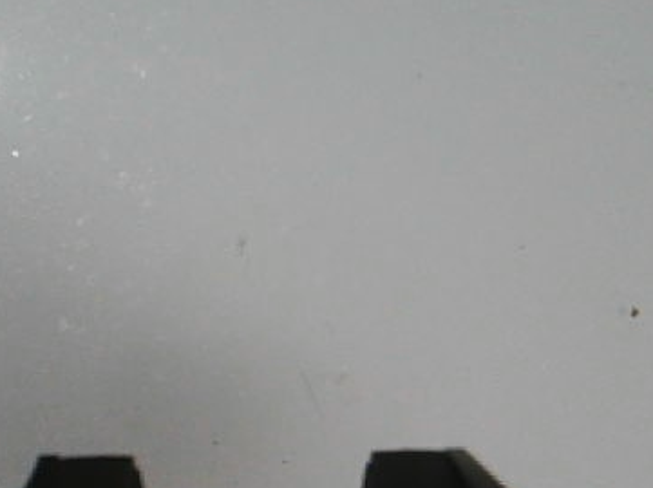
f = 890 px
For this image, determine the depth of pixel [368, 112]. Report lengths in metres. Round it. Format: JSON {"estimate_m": 0.37}
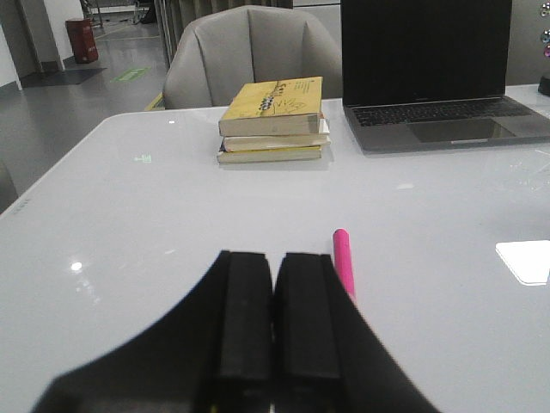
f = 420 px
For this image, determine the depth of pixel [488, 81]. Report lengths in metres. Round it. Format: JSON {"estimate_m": 0.79}
